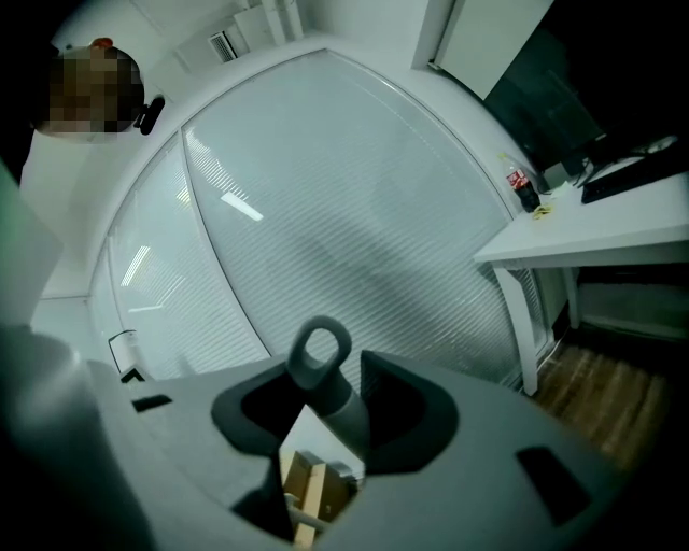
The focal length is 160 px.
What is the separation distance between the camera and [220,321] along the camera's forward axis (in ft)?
1.808

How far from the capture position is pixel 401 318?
52.8cm

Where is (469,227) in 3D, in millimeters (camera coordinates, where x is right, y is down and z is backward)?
(510, -184, -515)

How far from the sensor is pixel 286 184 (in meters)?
0.551

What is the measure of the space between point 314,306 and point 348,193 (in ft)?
1.359

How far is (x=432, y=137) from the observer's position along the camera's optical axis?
1.719 ft

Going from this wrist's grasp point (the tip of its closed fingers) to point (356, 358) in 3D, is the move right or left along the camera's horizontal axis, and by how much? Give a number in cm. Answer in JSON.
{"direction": "right", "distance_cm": 7.2}

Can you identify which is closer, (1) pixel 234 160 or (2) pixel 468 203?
(2) pixel 468 203

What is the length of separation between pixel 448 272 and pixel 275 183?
2.391 ft

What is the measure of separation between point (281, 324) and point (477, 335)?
0.763 m

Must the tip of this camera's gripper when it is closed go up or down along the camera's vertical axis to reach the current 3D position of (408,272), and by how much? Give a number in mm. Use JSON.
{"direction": "up", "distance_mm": 60}

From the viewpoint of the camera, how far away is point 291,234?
1.798ft

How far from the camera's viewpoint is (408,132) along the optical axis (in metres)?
0.530

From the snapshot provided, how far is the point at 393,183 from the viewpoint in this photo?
20.98 inches

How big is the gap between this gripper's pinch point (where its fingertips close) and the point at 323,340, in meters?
0.462

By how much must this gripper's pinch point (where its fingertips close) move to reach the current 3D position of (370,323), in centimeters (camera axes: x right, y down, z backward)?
(11.7, 11.2, -42.5)

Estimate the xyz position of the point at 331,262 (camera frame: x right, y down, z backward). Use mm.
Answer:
(-25, -43, -540)

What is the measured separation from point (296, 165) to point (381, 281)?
0.545 meters

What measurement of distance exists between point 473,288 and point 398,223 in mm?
384

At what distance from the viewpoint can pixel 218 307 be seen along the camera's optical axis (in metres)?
0.552

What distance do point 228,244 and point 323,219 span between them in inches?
15.11

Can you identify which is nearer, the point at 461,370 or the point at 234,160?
the point at 461,370

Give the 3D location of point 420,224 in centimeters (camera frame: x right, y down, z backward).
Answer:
(29.2, -18.0, -52.7)

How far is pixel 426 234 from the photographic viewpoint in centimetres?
52.6
